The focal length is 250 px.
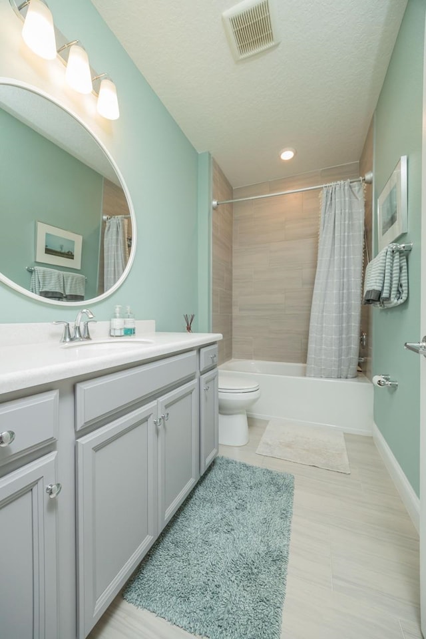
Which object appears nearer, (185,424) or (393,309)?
(185,424)

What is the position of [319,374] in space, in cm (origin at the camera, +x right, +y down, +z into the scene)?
(97, 50, 227)

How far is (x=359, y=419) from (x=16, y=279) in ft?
7.83

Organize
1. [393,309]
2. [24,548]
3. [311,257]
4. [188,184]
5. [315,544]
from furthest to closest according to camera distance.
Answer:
[311,257]
[188,184]
[393,309]
[315,544]
[24,548]

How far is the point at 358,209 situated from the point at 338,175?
63 cm

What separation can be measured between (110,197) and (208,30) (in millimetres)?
1079

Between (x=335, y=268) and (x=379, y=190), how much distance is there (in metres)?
0.68

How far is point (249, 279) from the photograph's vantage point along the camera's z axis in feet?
10.0

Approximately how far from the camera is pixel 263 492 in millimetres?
1345

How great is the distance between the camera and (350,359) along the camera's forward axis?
2.22 meters

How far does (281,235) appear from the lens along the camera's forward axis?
2.90m

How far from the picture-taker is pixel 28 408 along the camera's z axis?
1.68 ft

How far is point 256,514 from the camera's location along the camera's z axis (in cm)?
119

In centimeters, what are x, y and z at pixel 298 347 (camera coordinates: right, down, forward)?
(96, 32, 282)

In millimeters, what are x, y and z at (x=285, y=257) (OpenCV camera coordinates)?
(829, -707, 2885)

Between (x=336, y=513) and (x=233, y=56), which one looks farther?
(x=233, y=56)

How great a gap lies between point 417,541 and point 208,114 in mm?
2835

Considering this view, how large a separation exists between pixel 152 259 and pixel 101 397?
4.02 ft

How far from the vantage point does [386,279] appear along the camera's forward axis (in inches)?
52.2

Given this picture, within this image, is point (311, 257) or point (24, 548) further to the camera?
point (311, 257)

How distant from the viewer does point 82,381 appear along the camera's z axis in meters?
0.64

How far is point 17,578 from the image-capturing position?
49 centimetres

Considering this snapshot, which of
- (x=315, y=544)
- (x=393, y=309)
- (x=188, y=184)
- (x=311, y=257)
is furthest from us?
(x=311, y=257)
